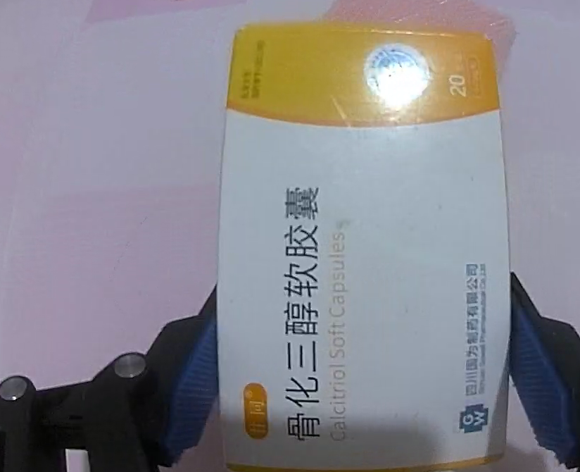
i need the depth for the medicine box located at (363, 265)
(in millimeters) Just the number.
97

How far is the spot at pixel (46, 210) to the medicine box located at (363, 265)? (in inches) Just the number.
5

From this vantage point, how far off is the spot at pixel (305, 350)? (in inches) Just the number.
4

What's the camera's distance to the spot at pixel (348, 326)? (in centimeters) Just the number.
10

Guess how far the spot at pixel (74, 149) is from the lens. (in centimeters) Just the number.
16

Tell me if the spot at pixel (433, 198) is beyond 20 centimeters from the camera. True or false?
False.

